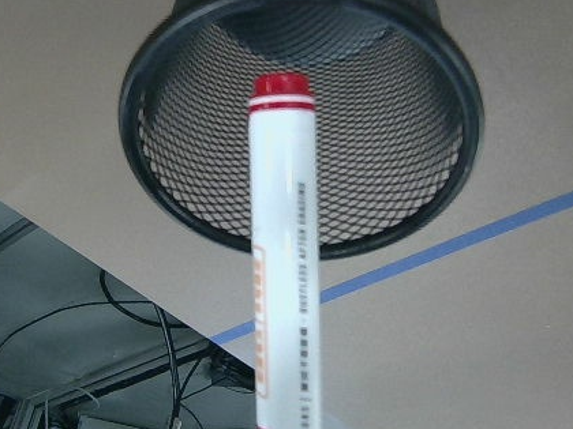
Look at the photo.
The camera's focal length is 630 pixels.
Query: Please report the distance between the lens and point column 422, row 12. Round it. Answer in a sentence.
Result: The distance between the lens and point column 422, row 12 is 0.14 meters.
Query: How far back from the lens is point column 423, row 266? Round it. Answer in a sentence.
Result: Point column 423, row 266 is at a depth of 0.36 meters.
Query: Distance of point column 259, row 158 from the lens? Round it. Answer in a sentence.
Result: From where the picture was taken, point column 259, row 158 is about 0.12 meters away.
